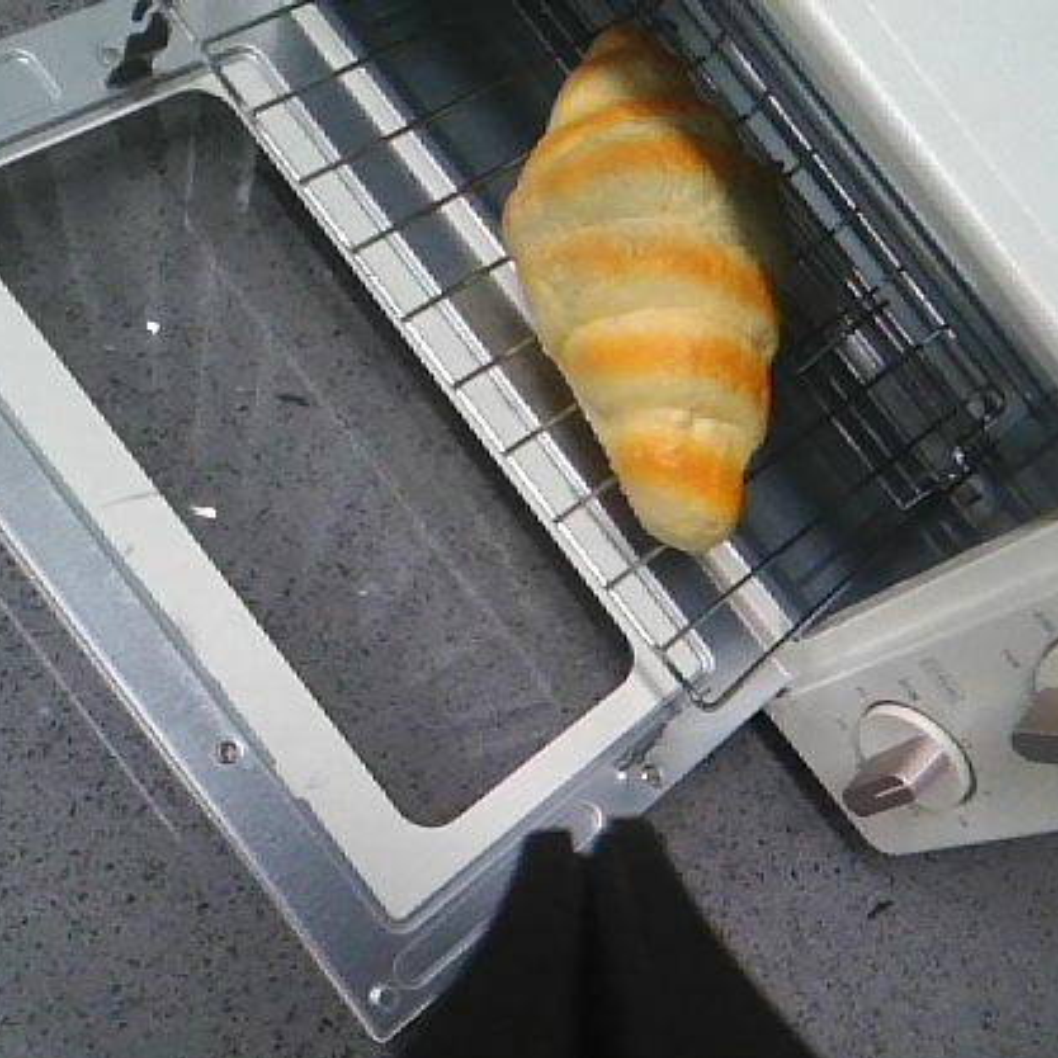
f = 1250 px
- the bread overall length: 11.4 cm
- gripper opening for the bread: 7.1 cm
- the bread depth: 32.2 cm
